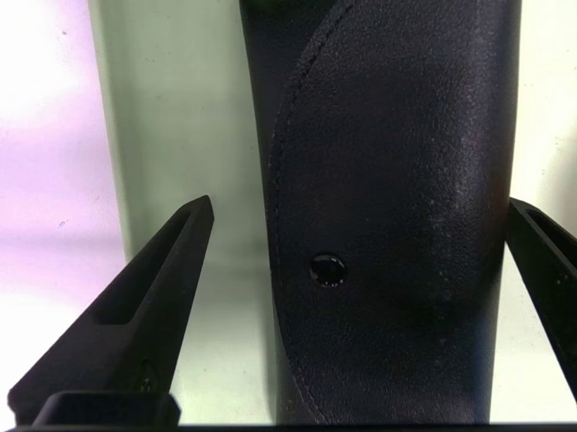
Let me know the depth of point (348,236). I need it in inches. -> 4.0 inches
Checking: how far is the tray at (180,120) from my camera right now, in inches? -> 5.1 inches
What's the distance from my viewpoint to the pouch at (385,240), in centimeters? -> 9.8 centimeters
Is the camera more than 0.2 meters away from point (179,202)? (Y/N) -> N
